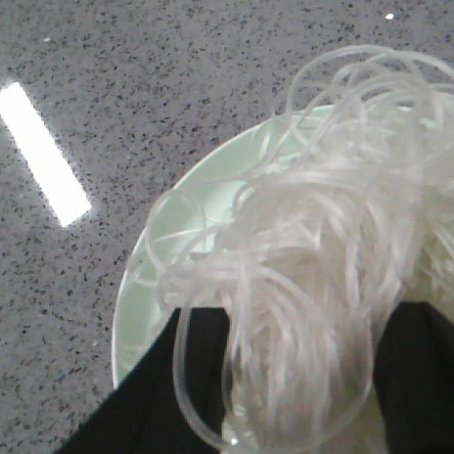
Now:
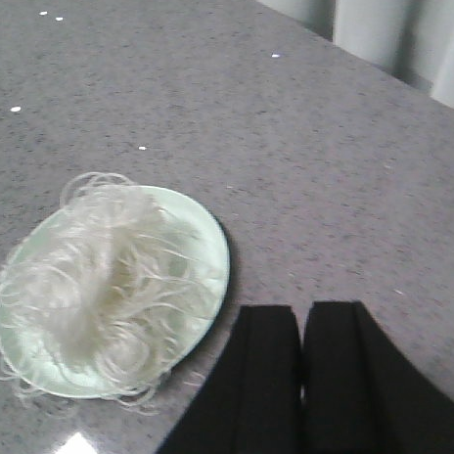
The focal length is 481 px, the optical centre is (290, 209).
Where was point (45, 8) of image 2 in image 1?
out of view
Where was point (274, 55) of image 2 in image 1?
out of view
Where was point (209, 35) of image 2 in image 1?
out of view
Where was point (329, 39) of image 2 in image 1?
out of view
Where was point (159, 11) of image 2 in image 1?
out of view
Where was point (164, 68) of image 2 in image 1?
out of view
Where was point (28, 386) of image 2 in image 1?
out of view
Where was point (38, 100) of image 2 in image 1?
out of view
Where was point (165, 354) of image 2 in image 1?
out of view
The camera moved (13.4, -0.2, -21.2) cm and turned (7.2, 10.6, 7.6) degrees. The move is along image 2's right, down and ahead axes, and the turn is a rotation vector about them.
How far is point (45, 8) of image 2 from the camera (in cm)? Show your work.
In image 1: out of view, so can't triangulate
Depth by eye ≈ 61.8 cm
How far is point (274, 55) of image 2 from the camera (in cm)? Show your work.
In image 1: out of view, so can't triangulate
Depth by eye ≈ 55.5 cm
